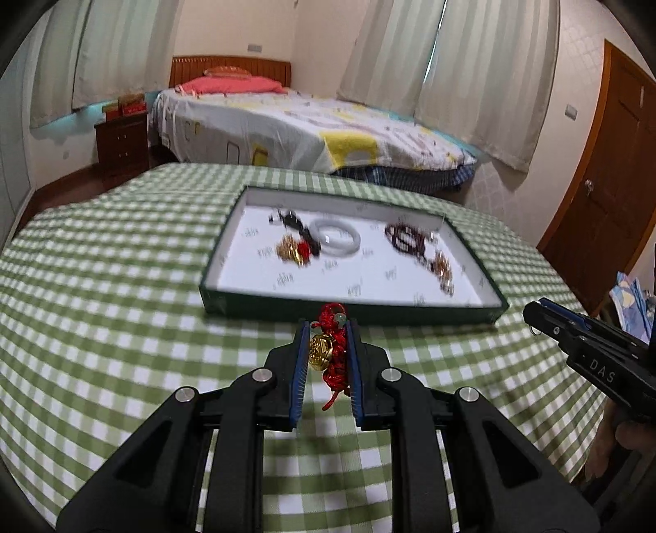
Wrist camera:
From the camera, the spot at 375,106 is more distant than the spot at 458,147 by 314 millimeters.
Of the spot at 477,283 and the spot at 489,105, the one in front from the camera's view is the spot at 477,283.
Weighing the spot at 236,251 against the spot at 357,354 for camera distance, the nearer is the spot at 357,354.
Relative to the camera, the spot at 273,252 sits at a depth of 286 millimeters.
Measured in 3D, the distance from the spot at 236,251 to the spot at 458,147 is 1695 millimeters.
